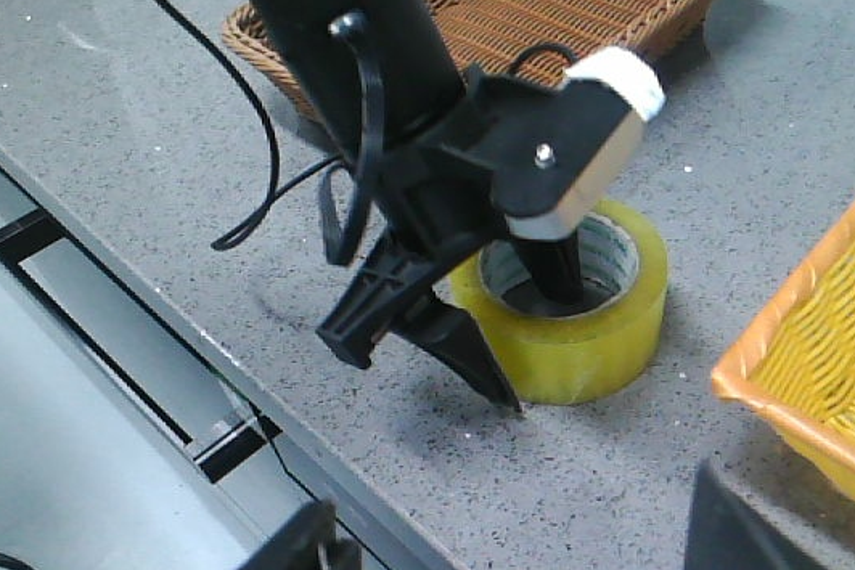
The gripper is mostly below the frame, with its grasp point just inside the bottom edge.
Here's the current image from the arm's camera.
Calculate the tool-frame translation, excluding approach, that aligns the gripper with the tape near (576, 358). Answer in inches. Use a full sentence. The in-plane displacement from the gripper axis to the tape near (576, 358) amounts to 1.2 in right and 2.7 in down.
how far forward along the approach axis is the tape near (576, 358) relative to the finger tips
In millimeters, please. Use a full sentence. Along the tool axis, the tape near (576, 358) sits beyond the tool tip by 242 mm.
